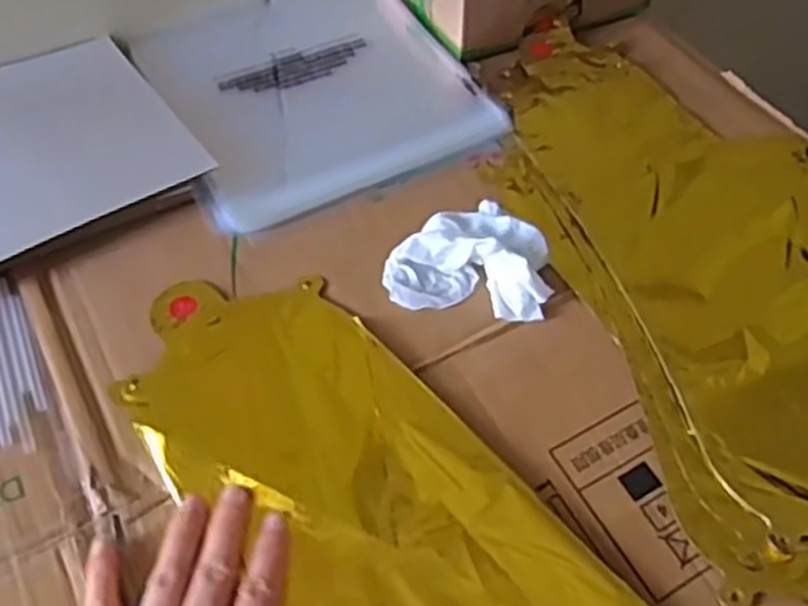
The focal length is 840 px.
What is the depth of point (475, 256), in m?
0.489
